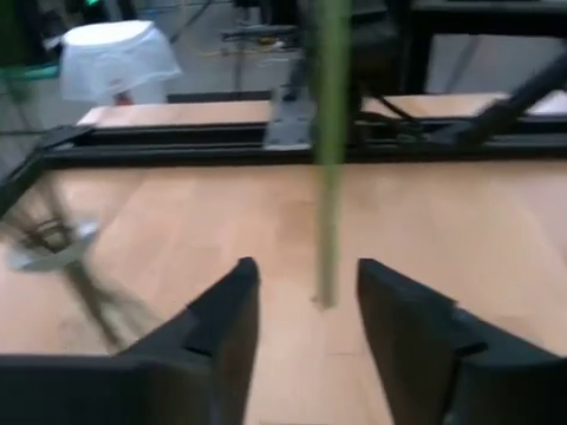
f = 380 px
Is point x=27, y=67 more distant from the camera than 2 m?
Options: Yes | No
Yes
distance from point x=291, y=227 to point x=27, y=67?
Options: 8.416 m | 3.920 m
3.920 m
Under 0.1 m from the camera, point x=196, y=244?
Options: Yes | No
No
